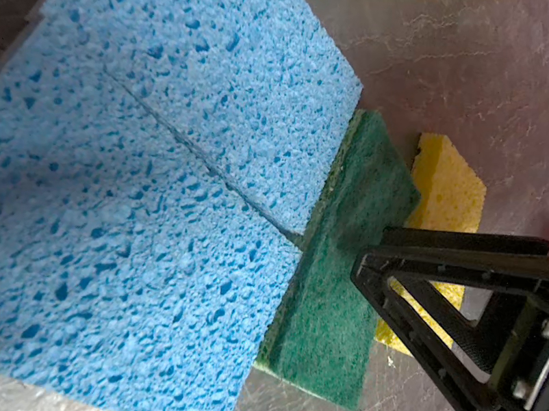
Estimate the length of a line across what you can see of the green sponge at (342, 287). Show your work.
Physical span ≈ 11.6 cm
Endpoints: (304, 389), (395, 149)
Span in pixels = sqrt((395 - 304)^2 + (389 - 149)^2) = 257 px
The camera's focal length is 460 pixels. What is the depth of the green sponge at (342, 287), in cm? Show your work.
Distance = focal length * physical span / span in pixels = 460 * 11.6 / 257 = 20.8 cm
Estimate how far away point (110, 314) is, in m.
0.132
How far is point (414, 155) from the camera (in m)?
0.279
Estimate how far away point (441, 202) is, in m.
0.270
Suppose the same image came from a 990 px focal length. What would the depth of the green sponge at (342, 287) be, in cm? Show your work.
Distance = focal length * physical span / span in pixels = 990 * 11.6 / 257 = 44.7 cm
